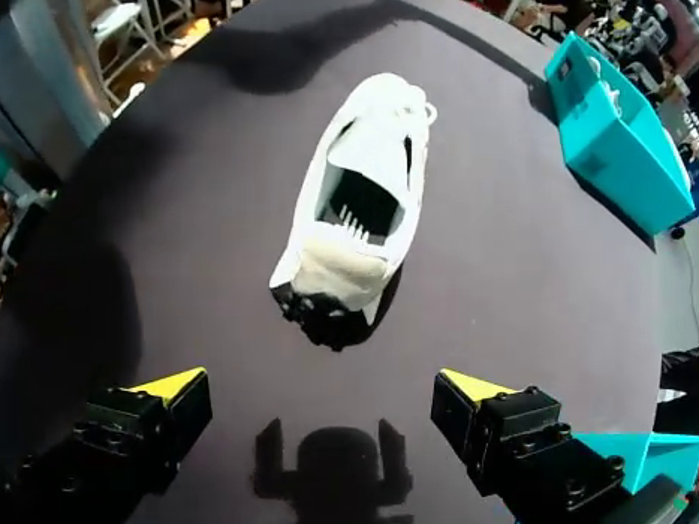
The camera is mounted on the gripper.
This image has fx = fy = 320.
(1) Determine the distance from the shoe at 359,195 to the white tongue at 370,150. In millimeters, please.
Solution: 54 mm.
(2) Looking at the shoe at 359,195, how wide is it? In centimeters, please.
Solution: 8.7 cm.
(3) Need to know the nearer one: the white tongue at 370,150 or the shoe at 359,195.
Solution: The white tongue.
